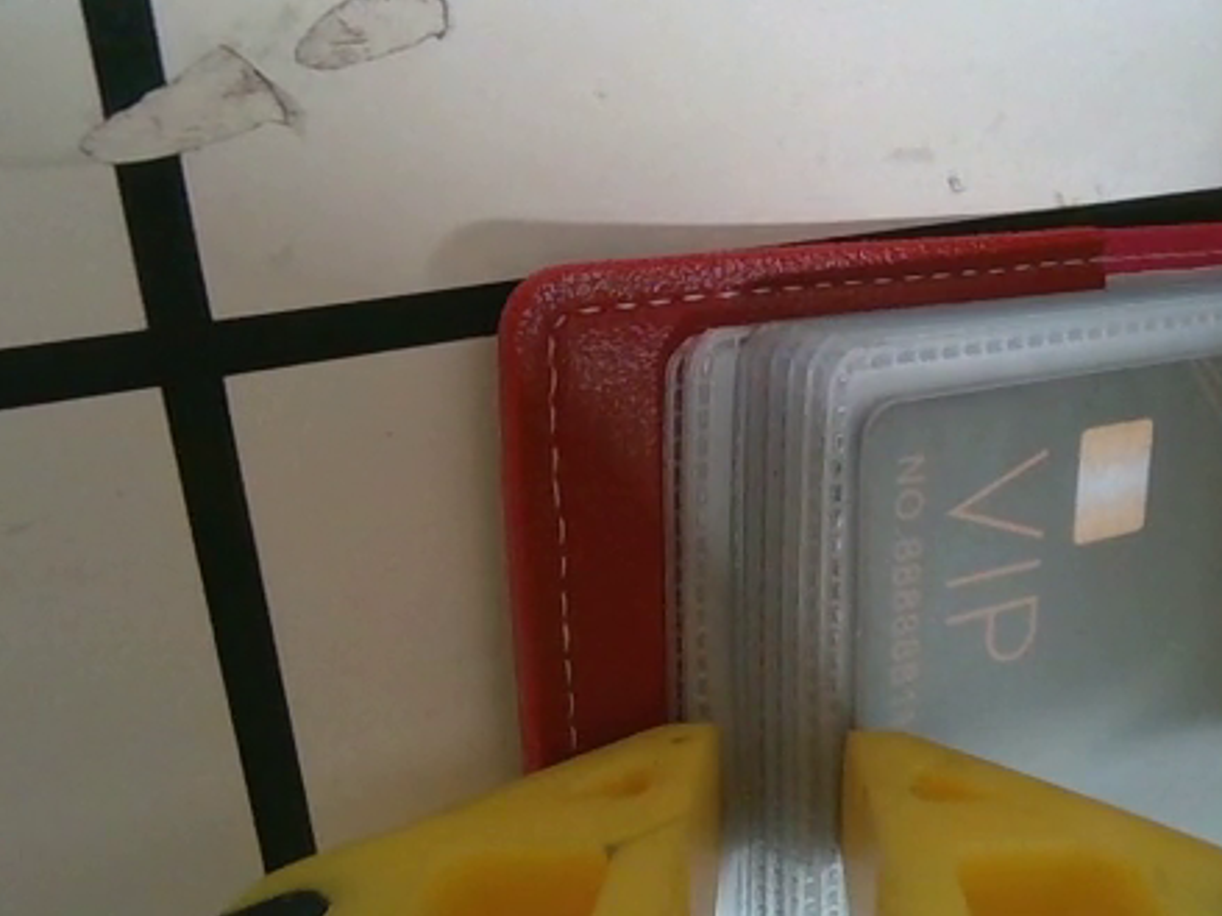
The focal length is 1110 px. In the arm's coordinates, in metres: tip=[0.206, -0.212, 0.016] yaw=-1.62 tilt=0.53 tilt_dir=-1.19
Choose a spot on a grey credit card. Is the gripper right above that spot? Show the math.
Grey credit card: pixel (1081, 544)
Going straight down, the gripper lands at: (767, 758)
Offset right in the picture ≈ 0.032 m
Offset up in the picture ≈ 0.016 m
Picture right, in the arm's axes = (cos(yaw), sin(yaw)) = (cos(-1.62), sin(-1.62)) = (-0.049, -0.999)
Picture up, in the arm's axes = (-sin(yaw), cos(yaw)) = (0.999, -0.049)
Move = offset right × picture right + offset up × picture up = 0.032 × (-0.049, -0.999) + 0.016 × (0.999, -0.049) = (0.014, -0.033) m
Goal = tip + move = (0.206, -0.212) + (0.014, -0.033) = (0.220, -0.245) m
Distance to move = √(0.014² + (-0.033)²) = 0.036 m
Lined up (within 0.02 m)? 0.036 ≥ 0.02, so no
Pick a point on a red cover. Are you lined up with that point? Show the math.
Red cover: pixel (591, 329)
Going straight down, the gripper lands at: (767, 758)
Offset right in the picture ≈ -0.013 m
Offset up in the picture ≈ 0.039 m
Picture right, in the arm's axes = (cos(yaw), sin(yaw)) = (cos(-1.62), sin(-1.62)) = (-0.049, -0.999)
Picture up, in the arm's axes = (-sin(yaw), cos(yaw)) = (0.999, -0.049)
Move = offset right × picture right + offset up × picture up = -0.013 × (-0.049, -0.999) + 0.039 × (0.999, -0.049) = (0.040, 0.011) m
Goal = tip + move = (0.206, -0.212) + (0.040, 0.011) = (0.246, -0.201) m
Distance to move = √(0.040² + 0.011²) = 0.041 m
Lined up (within 0.02 m)? 0.041 ≥ 0.02, so no
